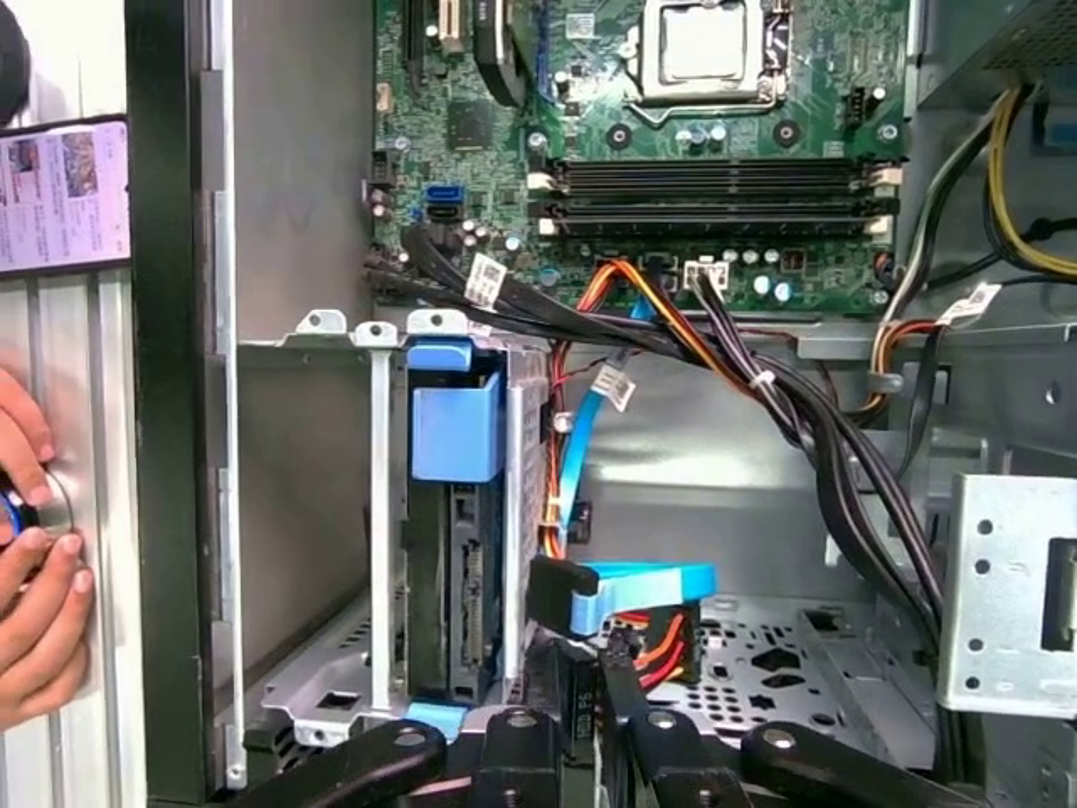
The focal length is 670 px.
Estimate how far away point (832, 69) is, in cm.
29.5
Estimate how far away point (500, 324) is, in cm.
26.6
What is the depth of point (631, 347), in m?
0.267
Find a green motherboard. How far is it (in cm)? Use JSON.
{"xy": [825, 130], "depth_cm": 29.7}
